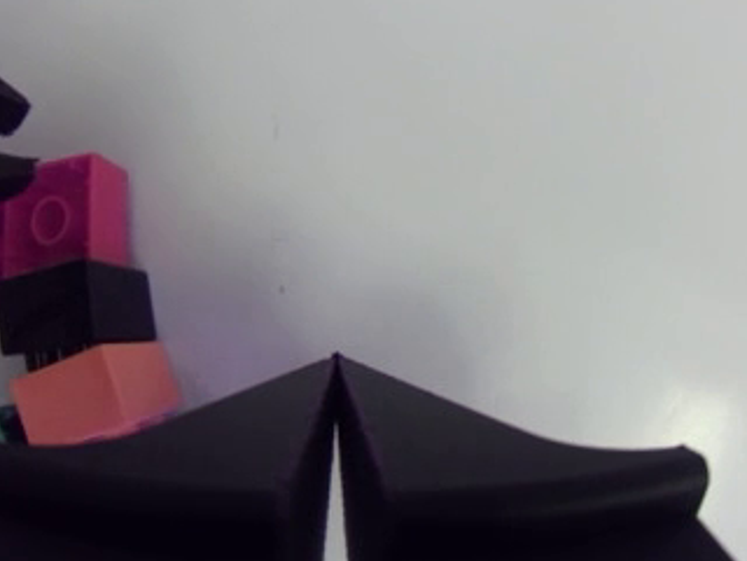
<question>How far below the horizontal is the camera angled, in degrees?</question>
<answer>around 84°</answer>
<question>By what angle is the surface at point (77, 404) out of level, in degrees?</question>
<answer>around 30°</answer>
